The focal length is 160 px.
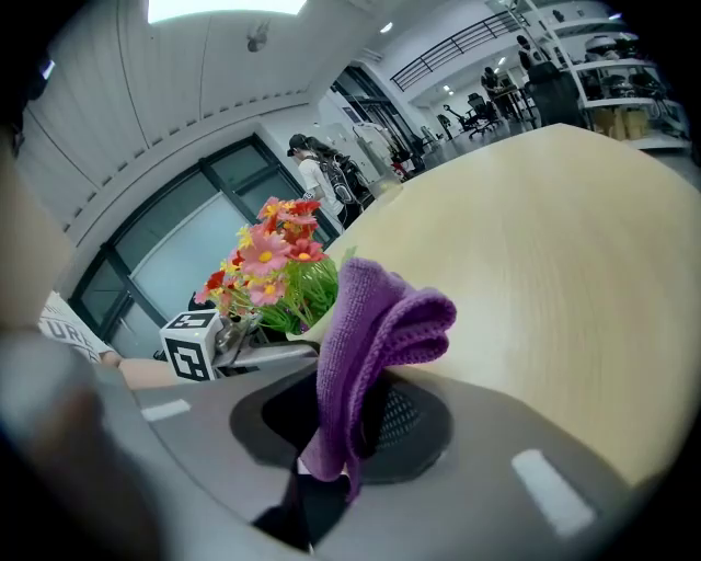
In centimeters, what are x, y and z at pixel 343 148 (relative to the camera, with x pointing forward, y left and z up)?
(208.8, 6.9, 192.2)

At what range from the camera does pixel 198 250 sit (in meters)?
1.737

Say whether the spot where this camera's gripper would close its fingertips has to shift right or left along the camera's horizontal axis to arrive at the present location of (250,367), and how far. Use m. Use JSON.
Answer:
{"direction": "left", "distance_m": 0.090}

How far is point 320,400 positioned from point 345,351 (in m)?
0.034

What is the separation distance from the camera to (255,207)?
215.9 centimetres

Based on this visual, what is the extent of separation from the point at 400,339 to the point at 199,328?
19.7cm

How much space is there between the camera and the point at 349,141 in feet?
7.118

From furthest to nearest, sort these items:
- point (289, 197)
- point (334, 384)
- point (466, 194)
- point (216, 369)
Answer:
point (289, 197) → point (466, 194) → point (216, 369) → point (334, 384)

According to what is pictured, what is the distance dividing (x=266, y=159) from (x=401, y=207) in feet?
9.551

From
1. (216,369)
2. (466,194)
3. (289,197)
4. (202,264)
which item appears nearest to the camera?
(216,369)

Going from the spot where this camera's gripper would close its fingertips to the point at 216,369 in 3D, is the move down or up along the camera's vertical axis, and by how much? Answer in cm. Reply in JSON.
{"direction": "down", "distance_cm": 4.3}

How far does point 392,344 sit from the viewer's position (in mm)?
87

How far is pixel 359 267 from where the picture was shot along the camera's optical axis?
0.076 metres

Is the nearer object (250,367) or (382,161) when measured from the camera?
(250,367)

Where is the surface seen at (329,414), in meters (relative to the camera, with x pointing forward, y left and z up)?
(0.077, 0.011, -0.076)

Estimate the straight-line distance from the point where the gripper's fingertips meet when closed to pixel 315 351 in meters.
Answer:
0.041

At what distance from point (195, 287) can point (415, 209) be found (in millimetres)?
2535

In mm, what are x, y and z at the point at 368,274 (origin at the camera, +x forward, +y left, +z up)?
(77, -10, 2)

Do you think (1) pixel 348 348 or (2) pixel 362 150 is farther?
(2) pixel 362 150

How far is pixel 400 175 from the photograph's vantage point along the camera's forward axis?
2.974 meters

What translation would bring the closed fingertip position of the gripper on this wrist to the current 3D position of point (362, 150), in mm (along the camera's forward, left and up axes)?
(2246, -238, 2173)

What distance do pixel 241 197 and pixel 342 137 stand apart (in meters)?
1.761

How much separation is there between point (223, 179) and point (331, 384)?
9.900ft

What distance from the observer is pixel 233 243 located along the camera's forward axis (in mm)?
2011

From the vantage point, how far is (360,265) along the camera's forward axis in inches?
3.00

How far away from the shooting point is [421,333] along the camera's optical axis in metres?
0.089
